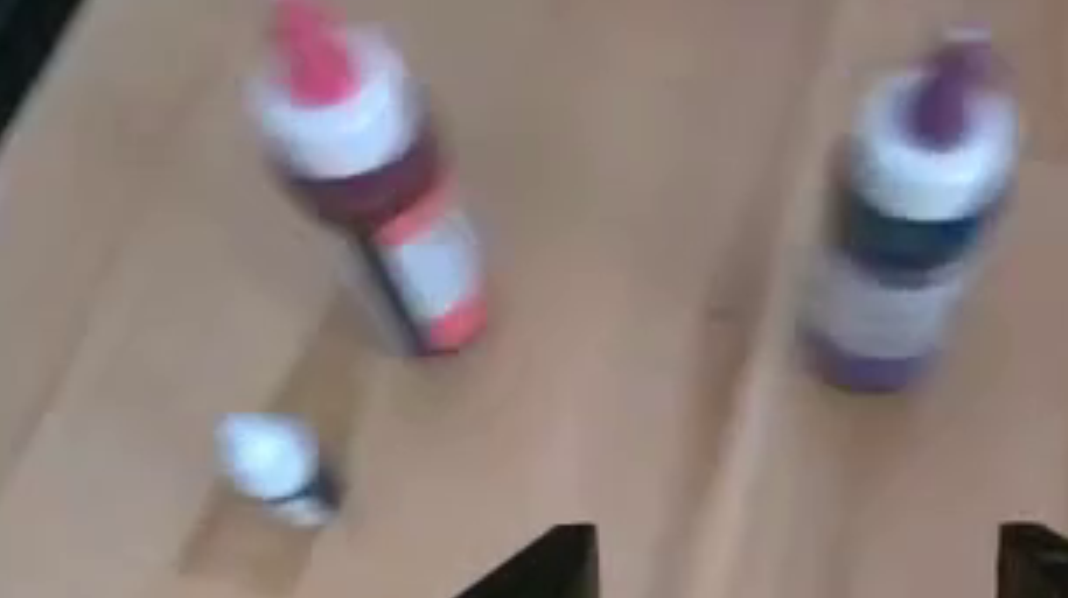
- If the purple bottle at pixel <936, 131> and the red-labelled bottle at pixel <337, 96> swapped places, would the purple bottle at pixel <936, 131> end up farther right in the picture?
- No.
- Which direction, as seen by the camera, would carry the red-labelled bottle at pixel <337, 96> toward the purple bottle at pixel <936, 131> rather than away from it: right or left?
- Right.
